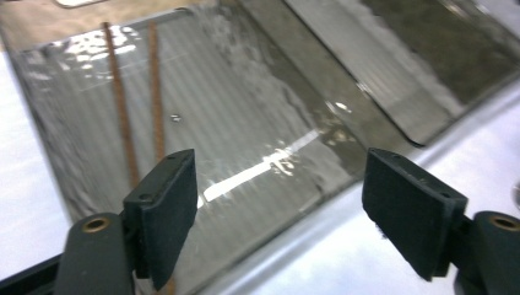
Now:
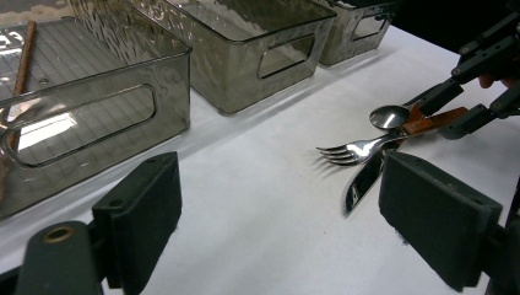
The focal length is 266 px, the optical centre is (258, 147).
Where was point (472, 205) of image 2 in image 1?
on the gripper
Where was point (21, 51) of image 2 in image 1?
[146, 69]
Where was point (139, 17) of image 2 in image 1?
[300, 84]
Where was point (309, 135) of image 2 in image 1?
hidden
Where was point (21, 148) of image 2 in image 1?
hidden
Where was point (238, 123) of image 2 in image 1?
hidden
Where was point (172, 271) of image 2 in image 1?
out of view
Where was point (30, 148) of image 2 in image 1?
hidden
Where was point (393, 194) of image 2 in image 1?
on the gripper
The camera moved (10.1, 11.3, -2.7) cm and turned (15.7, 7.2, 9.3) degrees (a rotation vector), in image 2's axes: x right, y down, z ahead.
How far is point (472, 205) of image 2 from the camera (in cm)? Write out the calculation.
Match in image 1: it moves with the camera, so can't triangulate
Depth ≈ 6.3 cm
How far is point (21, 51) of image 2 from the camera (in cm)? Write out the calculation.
Match in image 1: (146, 69)
Lens distortion: small
Corrected for the turn = (146, 69) rotated by (-15.7, -7.2, -9.3) degrees = (103, 163)
Parallax in y = 163 - 51 = 112 px
Pixels from centre = 163 - 147 = 16 px
Depth = (focal length * move down - pixels from centre * move ahead) / parallax = (266 * 11.3 - 16 * (-2.7)) / 112 = (3005.8 - (-43.2)) / 112 = 3049 / 112 = 27.2 cm
